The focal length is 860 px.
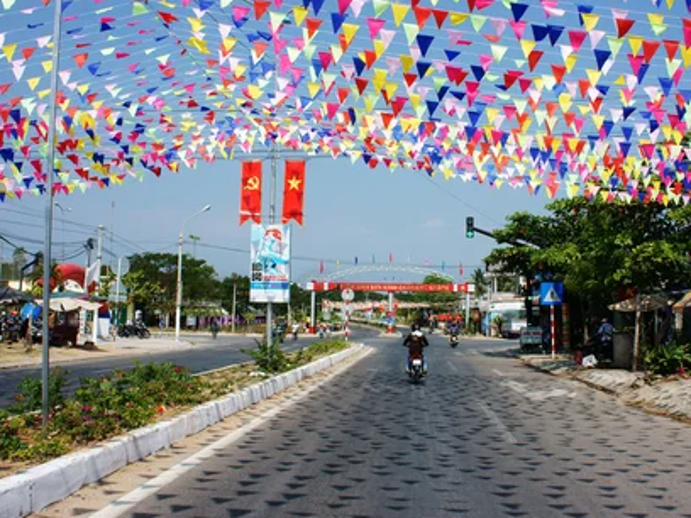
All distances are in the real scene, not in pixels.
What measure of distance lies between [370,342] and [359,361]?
96.7 ft

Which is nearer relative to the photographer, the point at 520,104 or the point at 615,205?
the point at 520,104

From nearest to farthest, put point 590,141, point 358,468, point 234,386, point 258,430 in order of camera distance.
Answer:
point 358,468
point 258,430
point 590,141
point 234,386

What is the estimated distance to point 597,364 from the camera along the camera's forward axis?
29445mm

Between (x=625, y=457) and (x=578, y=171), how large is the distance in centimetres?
759

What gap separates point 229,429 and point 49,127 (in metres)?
5.31

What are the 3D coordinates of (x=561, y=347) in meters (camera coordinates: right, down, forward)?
(12.09, 4.99, 47.79)

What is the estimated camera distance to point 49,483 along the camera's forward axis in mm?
7288

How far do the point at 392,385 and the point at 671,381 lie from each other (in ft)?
23.1

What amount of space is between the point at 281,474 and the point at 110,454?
5.58ft

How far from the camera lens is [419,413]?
15.2 m

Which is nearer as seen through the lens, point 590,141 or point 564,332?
point 590,141

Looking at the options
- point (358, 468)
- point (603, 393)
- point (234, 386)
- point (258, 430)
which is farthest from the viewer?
point (603, 393)

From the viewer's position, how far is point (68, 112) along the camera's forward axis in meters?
15.3

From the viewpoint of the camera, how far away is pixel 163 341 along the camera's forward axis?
61.1m

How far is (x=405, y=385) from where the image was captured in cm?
2231

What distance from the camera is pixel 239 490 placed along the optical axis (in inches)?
314

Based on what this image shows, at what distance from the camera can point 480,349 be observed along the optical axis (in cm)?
5368

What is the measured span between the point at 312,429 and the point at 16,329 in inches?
1278

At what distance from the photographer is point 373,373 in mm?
27584

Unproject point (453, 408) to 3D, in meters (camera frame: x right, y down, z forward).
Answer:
(2.02, 2.81, 16.20)

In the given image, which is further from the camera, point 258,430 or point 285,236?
point 285,236

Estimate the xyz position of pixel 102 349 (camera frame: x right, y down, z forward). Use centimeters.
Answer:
(-1216, 453, 4449)
